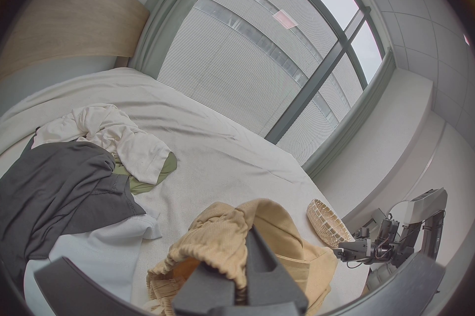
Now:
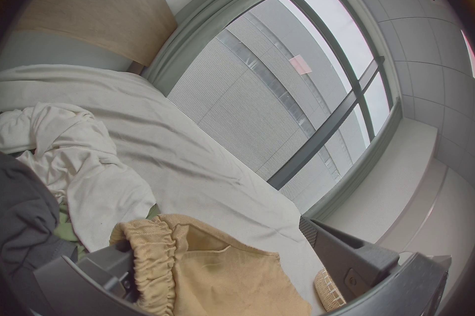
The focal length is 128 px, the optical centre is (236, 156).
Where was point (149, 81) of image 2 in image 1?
[137, 69]
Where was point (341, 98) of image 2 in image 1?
[329, 48]
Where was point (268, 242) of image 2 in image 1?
[261, 179]
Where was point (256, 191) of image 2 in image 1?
[251, 144]
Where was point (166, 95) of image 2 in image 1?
[155, 77]
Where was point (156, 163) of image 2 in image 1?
[165, 130]
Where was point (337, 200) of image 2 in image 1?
[334, 149]
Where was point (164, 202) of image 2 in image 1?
[176, 151]
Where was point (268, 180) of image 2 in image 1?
[265, 137]
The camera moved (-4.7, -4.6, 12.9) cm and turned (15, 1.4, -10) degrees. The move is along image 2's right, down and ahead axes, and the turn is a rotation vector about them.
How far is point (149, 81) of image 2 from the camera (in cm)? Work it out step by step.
Match in image 1: (137, 69)
Lens distortion: too large to triangulate
Depth by eye ≈ 75.4 cm
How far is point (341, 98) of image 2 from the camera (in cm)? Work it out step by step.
Match in image 1: (329, 48)
Lens distortion: too large to triangulate
Depth by eye ≈ 119.1 cm
